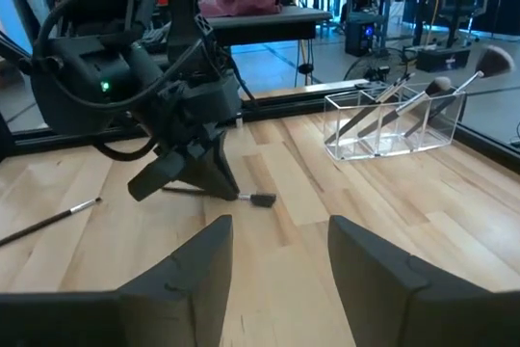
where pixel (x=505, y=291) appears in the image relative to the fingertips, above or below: below
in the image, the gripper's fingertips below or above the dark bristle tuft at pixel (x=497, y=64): below
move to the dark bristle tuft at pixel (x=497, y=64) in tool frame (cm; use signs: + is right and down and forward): [+28.7, -5.0, +30.5]
